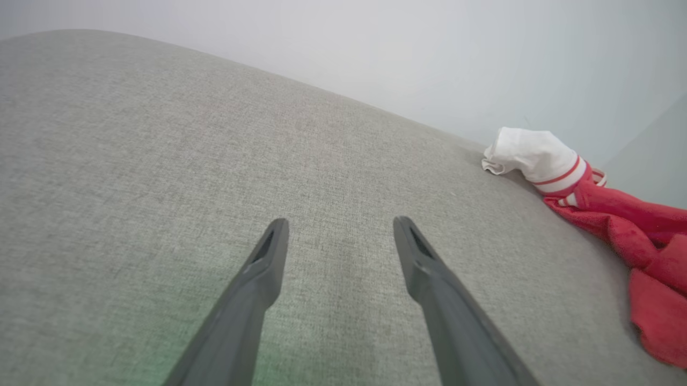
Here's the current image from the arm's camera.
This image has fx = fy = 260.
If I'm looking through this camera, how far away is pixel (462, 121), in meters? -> Roughly 0.504 meters.
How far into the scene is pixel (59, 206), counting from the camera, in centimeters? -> Roughly 12.4 centimeters.
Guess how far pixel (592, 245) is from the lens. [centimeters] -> Roughly 23.8 centimeters.
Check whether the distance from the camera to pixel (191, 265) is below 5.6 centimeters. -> No.
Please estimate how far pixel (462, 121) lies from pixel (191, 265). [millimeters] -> Roughly 511 millimeters.
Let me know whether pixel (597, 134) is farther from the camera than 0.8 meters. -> No.
